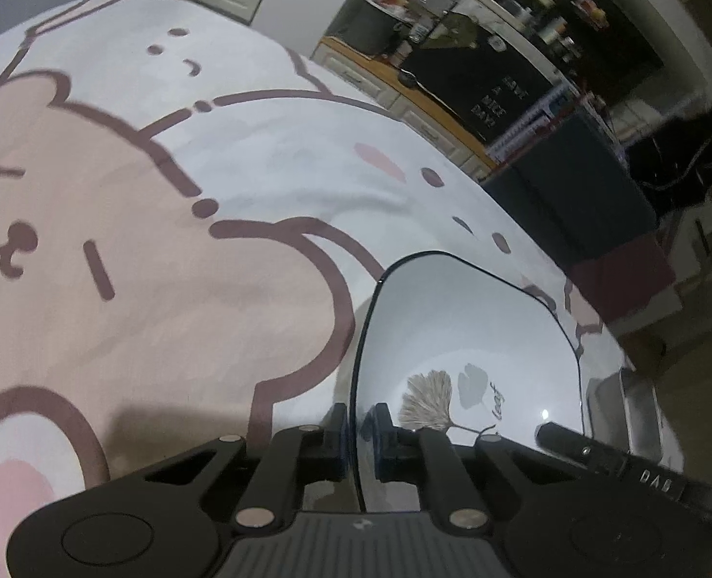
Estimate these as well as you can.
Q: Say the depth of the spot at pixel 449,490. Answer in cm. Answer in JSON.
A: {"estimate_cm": 6.4}
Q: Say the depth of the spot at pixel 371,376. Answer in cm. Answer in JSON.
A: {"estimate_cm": 16.9}
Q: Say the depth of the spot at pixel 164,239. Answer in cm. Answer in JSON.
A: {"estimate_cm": 16.1}
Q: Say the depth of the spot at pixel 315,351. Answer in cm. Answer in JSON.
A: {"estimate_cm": 17.6}
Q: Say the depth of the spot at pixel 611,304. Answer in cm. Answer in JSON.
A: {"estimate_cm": 172.9}
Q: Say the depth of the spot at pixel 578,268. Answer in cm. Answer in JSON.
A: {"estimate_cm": 159.9}
